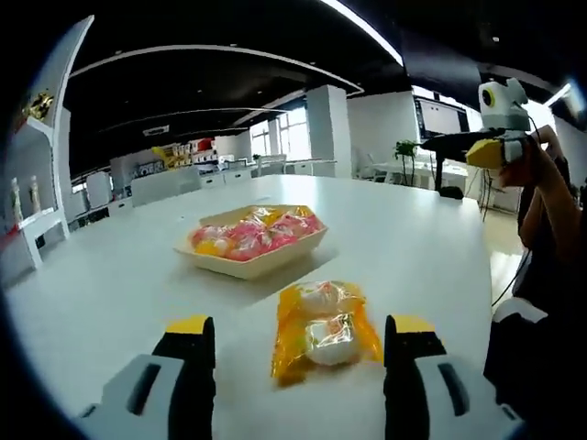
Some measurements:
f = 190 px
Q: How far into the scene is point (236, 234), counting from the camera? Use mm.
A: About 247 mm.
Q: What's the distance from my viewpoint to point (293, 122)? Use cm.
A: About 494.0 cm.
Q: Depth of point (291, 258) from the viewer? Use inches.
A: About 8.6 in.
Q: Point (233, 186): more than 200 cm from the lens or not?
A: No.
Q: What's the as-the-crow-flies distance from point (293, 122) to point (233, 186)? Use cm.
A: About 481.5 cm.
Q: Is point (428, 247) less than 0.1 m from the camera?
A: No.
